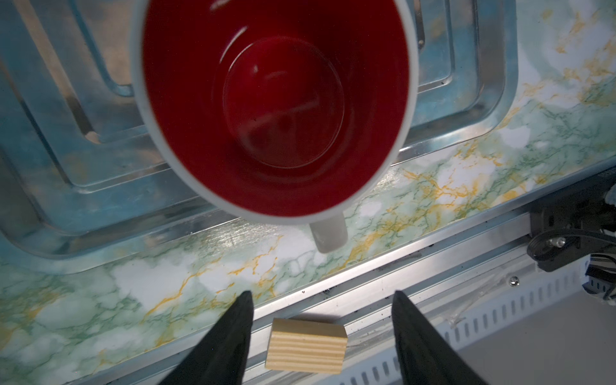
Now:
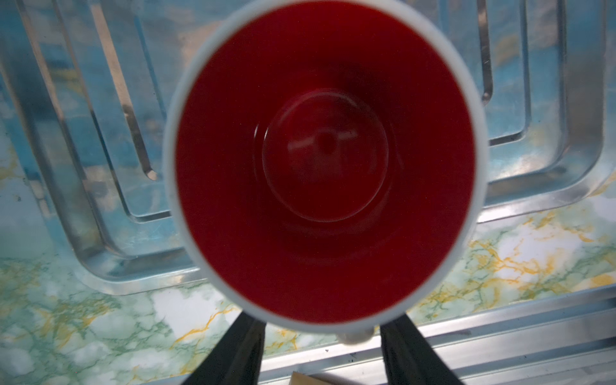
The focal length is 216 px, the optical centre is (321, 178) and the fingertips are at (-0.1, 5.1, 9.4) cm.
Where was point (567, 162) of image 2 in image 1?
[483, 99]
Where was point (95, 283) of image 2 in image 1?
[38, 264]
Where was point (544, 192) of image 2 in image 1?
[468, 126]
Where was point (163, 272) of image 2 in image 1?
[124, 240]
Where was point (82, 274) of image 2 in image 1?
[19, 256]
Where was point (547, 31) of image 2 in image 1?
out of view
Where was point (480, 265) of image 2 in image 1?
[424, 195]
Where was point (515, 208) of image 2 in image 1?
[447, 141]
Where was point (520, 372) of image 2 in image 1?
[459, 278]
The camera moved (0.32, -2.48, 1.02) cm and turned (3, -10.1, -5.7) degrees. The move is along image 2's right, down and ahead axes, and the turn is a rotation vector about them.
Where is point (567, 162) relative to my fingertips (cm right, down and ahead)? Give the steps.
Same point in image 1: (483, 99)
Lens distortion: small, but non-square pixels can throw off triangulation
Estimated depth: about 13.4 cm
Right of the camera = (x - centre x) * depth / focal length = (567 - 321) * 13.4 / 216 = 15.3 cm
Down from the camera = (y - centre y) * depth / focal length = (162 - 178) * 13.4 / 216 = -1.0 cm
Offset = (right, down, depth) - fingertips = (15.3, -1.0, 13.4) - (-0.1, 5.1, 9.4) = (15.4, -6.1, 4.0) cm
Between the fingers? no
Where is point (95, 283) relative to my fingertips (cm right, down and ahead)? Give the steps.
Same point in image 1: (38, 264)
Lens distortion: small
Without the rotation = (38, 264) rotated by (-3, 10.1, 5.7) degrees = (113, 238)
Shift in y = 238 - 283 = -45 px
Pixels from centre = 238 - 178 = 60 px
Depth = (focal length * move down - pixels from centre * move ahead) / shift = (216 * (-2.48) - 60 * 1.02) / (-45) = (-535.68 - 61.2) / (-45) = -596.88 / (-45) = 13.3 cm
Right of the camera: about -13.9 cm
Down from the camera: about 6.0 cm
Offset = (right, down, depth) - fingertips = (-13.9, 6.0, 13.3) - (-0.1, 5.1, 9.4) = (-13.8, 0.9, 3.9) cm
Between the fingers? no
